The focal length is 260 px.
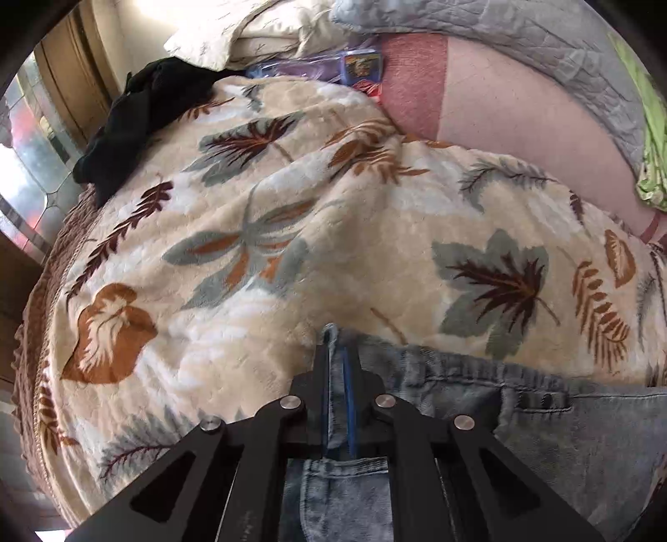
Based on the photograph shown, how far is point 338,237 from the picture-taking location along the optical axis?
0.206 meters

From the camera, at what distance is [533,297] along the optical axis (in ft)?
0.662

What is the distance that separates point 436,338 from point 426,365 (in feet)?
0.111

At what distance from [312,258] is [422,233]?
11.6cm

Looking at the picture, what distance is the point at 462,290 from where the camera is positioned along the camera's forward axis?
20.7 cm

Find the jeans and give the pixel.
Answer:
(563, 438)

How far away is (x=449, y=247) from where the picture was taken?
0.741 feet

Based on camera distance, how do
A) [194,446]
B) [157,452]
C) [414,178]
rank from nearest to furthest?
[194,446]
[157,452]
[414,178]

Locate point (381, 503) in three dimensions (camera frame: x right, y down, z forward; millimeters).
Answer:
(28, 126, 108)

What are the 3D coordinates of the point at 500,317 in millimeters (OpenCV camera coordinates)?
(150, 27, 195)

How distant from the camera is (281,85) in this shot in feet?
0.946

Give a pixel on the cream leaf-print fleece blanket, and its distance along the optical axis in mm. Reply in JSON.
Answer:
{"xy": [334, 234], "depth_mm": 205}

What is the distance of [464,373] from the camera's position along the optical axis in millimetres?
161

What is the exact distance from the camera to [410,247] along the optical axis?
8.86 inches

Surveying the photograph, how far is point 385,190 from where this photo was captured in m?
0.252

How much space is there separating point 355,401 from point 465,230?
22.4cm

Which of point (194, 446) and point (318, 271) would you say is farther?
point (318, 271)

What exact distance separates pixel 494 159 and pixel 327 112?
0.255 m

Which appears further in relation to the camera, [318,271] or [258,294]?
[318,271]
